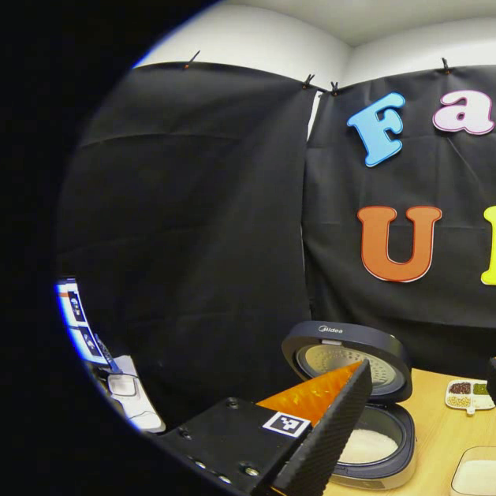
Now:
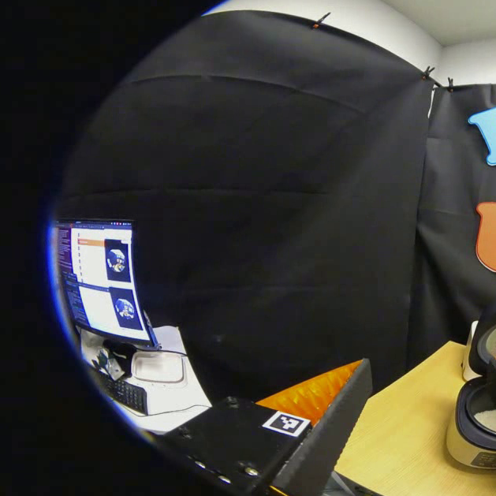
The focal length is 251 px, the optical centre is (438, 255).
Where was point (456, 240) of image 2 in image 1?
[343, 251]
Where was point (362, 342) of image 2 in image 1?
[276, 360]
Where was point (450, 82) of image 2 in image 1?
[334, 86]
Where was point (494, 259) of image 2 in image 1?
[380, 266]
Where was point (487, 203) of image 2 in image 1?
[367, 207]
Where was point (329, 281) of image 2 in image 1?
[227, 306]
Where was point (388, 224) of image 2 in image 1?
[274, 244]
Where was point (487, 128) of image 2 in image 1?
[364, 128]
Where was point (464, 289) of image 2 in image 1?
[357, 299]
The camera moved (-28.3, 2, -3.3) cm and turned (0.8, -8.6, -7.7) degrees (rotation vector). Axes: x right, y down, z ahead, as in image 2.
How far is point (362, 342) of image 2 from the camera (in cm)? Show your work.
Same point in image 1: (276, 360)
Lens distortion: too large to triangulate
Depth by eye: about 86.6 cm
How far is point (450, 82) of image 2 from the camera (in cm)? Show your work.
Same point in image 1: (334, 86)
Lens distortion: too large to triangulate
Depth by eye: about 94.6 cm
